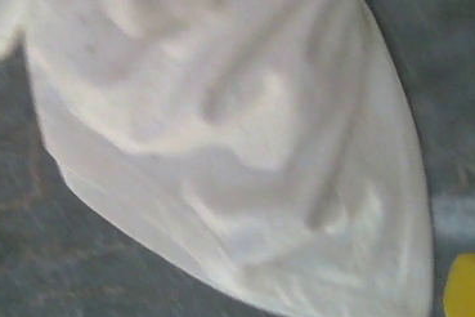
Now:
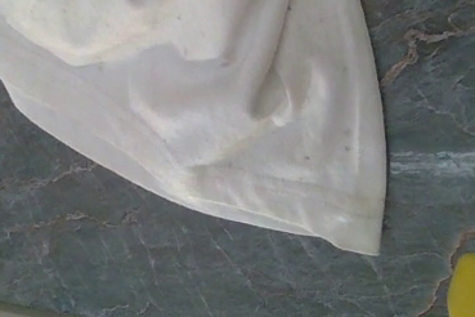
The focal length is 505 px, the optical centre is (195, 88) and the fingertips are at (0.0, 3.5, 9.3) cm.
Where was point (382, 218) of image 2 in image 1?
out of view
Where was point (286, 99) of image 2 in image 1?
[341, 214]
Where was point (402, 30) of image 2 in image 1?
[454, 161]
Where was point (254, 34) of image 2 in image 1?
[316, 154]
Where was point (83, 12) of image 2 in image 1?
[151, 115]
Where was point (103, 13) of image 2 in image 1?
[172, 121]
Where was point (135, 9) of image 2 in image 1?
[206, 123]
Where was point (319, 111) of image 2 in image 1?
[372, 226]
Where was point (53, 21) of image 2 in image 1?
[118, 117]
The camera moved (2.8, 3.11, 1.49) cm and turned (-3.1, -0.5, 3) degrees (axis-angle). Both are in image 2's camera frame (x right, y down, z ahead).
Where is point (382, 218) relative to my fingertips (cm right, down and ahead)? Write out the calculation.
Match in image 1: out of view, so can't triangulate
Depth by eye: about 18.7 cm
Right of the camera = (x - centre x) * depth / focal length = (382 - 195) * 18.7 / 505 = 6.9 cm
Down from the camera = (y - centre y) * depth / focal length = (218 - 88) * 18.7 / 505 = 4.8 cm
Offset = (right, down, depth) - fingertips = (6.9, 4.8, 18.7) - (0.0, 3.5, 9.3) = (6.9, 1.3, 9.4) cm
If I closed now, would that point be between the fingertips? no
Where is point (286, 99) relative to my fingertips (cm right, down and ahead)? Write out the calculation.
Match in image 1: (341, 214)
Lens distortion: small
Corrected for the turn = (341, 214) rotated by (3.1, 0.5, -3) degrees = (350, 178)
Parallax in y = 178 - 99 = 79 px
Pixels from centre = 178 - 88 = 90 px
Depth = (focal length * move down - pixels from centre * move ahead) / parallax = (505 * 3.11 - 90 * 1.49) / 79 = (1570.55 - 134.1) / 79 = 1436.45 / 79 = 18.2 cm
Right of the camera = (x - centre x) * depth / focal length = (286 - 195) * 18.2 / 505 = 3.3 cm
Down from the camera = (y - centre y) * depth / focal length = (99 - 88) * 18.2 / 505 = 0.4 cm
Offset = (right, down, depth) - fingertips = (3.3, 0.4, 18.2) - (0.0, 3.5, 9.3) = (3.3, -3.1, 8.9) cm
If I closed now, would that point be between the fingertips? no
